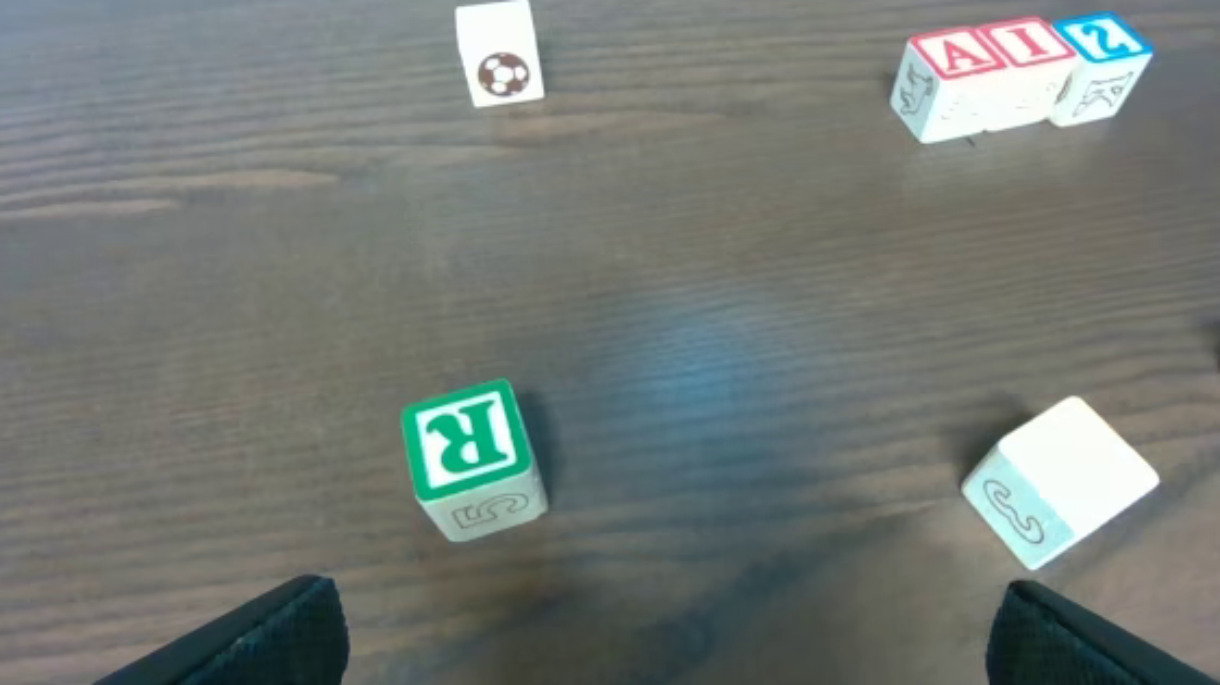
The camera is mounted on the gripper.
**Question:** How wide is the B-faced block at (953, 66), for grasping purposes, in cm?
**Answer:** About 3.7 cm.

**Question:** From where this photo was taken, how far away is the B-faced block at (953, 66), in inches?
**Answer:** About 10.6 in.

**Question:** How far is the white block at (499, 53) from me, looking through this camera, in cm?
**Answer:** About 28.3 cm.

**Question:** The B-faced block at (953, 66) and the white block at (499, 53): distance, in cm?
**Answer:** About 17.9 cm.

